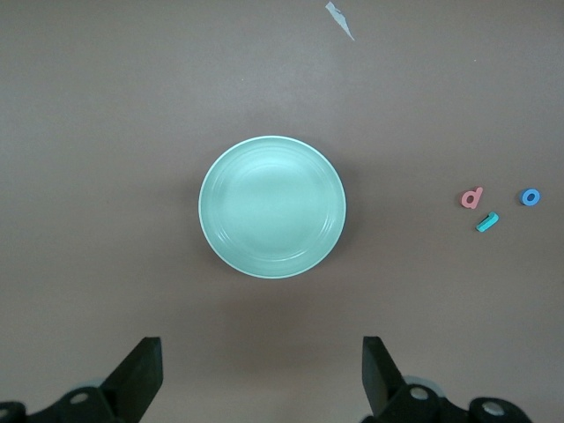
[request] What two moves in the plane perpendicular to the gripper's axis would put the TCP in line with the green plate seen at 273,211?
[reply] 0.6 cm to the left, 4.0 cm up
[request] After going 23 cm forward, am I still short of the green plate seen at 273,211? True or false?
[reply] true
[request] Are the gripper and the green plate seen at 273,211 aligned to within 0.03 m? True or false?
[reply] false
